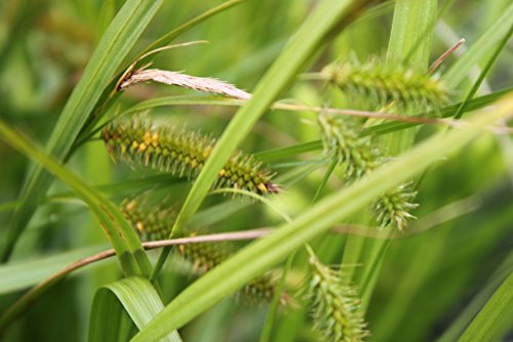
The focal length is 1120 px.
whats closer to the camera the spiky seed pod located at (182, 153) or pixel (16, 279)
The spiky seed pod located at (182, 153)
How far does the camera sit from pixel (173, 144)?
Around 24.0cm
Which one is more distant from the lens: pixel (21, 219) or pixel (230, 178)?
Pixel (21, 219)
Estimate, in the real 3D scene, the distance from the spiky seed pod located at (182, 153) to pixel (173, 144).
Around 0.3cm
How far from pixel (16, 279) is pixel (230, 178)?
Around 8.3cm
